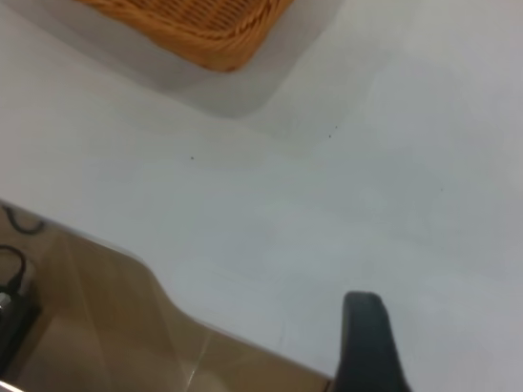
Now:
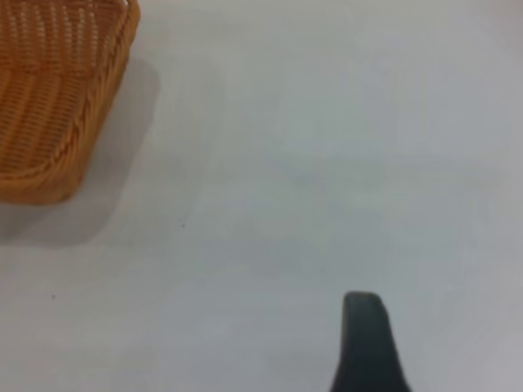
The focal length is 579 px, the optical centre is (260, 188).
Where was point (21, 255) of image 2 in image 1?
[174, 109]
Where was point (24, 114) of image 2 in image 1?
out of view
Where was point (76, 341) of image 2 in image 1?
[199, 207]
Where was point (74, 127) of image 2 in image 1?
[267, 3]
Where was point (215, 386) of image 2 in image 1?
[309, 297]
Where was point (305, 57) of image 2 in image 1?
[519, 3]
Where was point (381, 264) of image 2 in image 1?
[517, 248]
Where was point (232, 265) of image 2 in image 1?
[364, 192]
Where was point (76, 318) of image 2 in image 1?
[205, 185]
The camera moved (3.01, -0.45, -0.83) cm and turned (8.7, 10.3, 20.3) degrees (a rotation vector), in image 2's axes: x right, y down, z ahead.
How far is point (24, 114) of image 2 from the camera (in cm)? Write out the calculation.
Match in image 1: out of view, so can't triangulate
Estimated depth ≈ 49.9 cm
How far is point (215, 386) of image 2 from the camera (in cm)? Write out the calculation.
Match in image 1: (309, 297)
Lens distortion: small
Corrected for the turn = (309, 297) rotated by (-8.7, -10.3, -20.3) degrees = (258, 383)
Shift in x = 258 - 215 = 43 px
Pixels from centre = 258 - 260 = -2 px
Depth = (focal length * move right - pixels from centre * move ahead) / shift = (579 * 3.01 - (-2) * (-0.83)) / 43 = (1742.79 - 1.66) / 43 = 1741.13 / 43 = 40.5 cm
